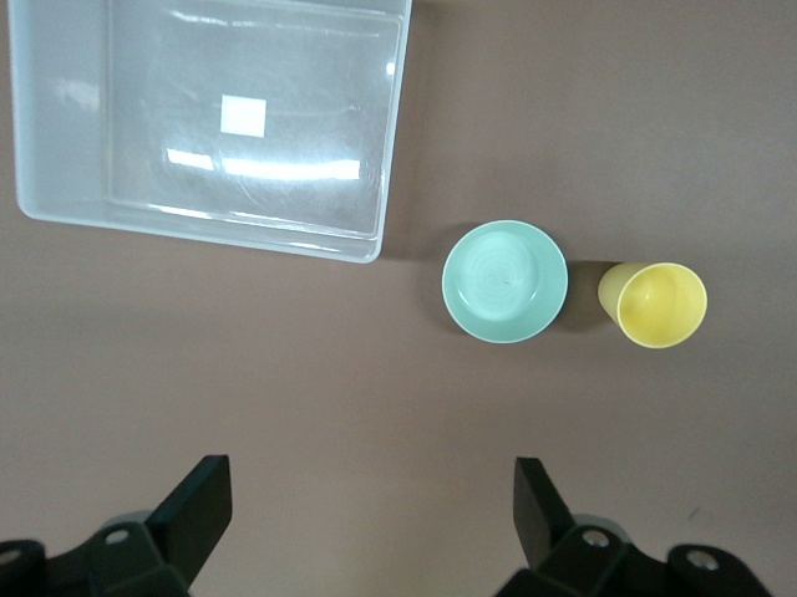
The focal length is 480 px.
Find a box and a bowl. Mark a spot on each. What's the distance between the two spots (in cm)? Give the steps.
Box: pixel (62, 205), depth ≈ 45.6 cm
Bowl: pixel (504, 280), depth ≈ 50.7 cm
Offset in the image plane ≈ 43.7 cm
Depth offset = 50.7 − 45.6 = 5.1 cm
Total distance = √(offset in the image plane² + depth offset²) = √(43.7² + 5.1²) = 44.0 cm
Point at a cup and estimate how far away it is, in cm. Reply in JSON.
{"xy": [659, 305], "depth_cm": 46.9}
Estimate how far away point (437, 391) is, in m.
0.54
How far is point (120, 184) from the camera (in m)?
0.51
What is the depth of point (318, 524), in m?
0.58
